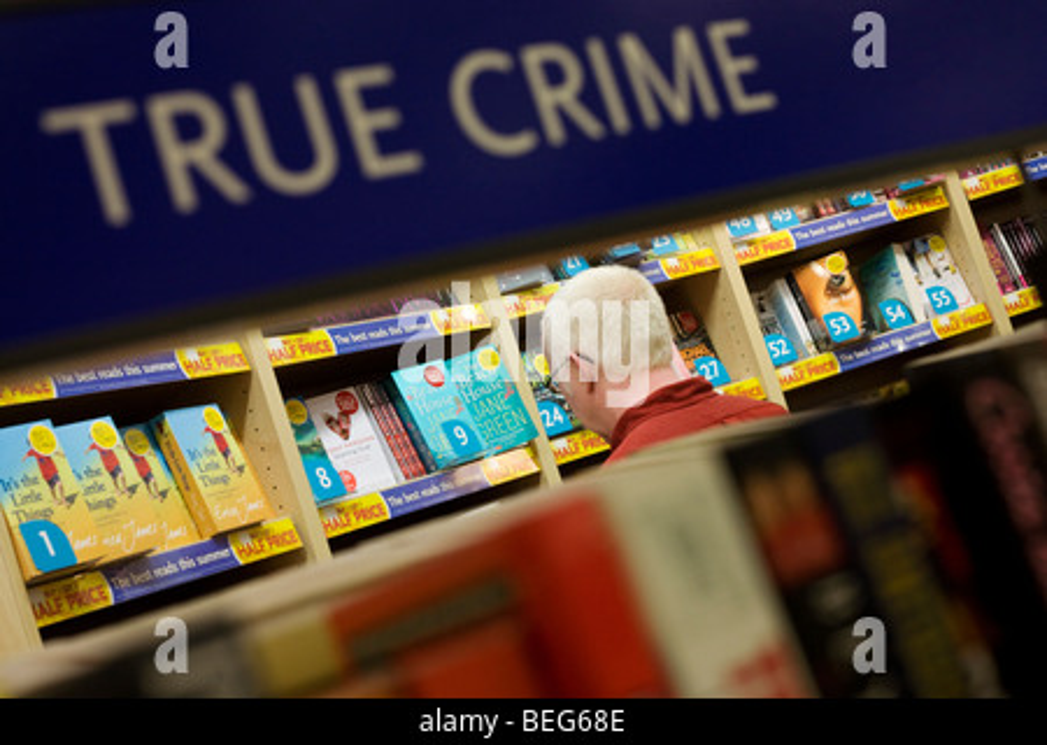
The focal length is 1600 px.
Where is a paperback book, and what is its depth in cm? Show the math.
Position in the image: (112, 487)
Endpoints: (80, 422), (143, 552)
Span in pixels = sqrt((143 - 80)^2 + (552 - 422)^2) = 144 px
Actual span ≈ 18.4 cm
Distance from the camera = focal length * actual span / span in pixels = 1600 * 18.4 / 144 = 204.4 cm
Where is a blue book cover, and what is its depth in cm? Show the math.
Position in the image: (436, 415)
Endpoints: (406, 369), (464, 462)
Span in pixels = sqrt((464 - 406)^2 + (462 - 369)^2) = 110 px
Actual span ≈ 16.6 cm
Distance from the camera = focal length * actual span / span in pixels = 1600 * 16.6 / 110 = 241.5 cm
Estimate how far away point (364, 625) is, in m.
0.958
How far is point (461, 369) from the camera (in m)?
2.486
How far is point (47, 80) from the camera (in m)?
1.009
